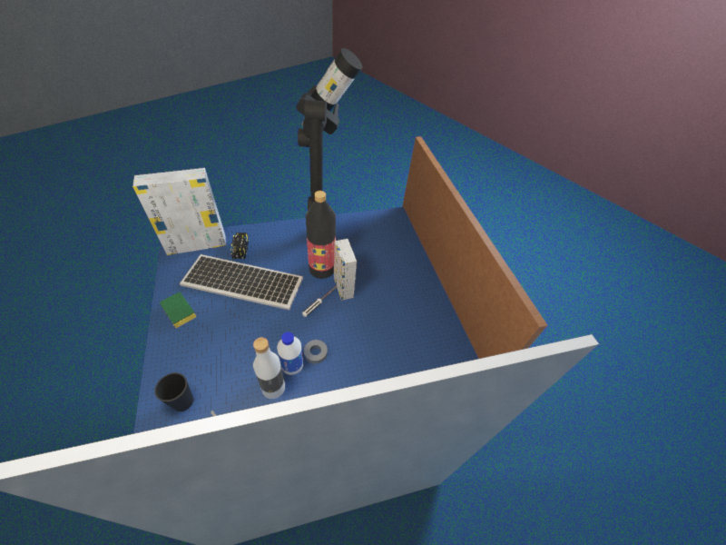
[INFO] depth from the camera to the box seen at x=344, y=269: 103.3 cm
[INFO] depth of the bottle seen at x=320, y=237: 105.3 cm
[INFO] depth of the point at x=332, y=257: 114.6 cm
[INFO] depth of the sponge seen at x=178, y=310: 104.8 cm
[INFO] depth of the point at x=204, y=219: 115.5 cm
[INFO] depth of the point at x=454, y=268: 111.3 cm
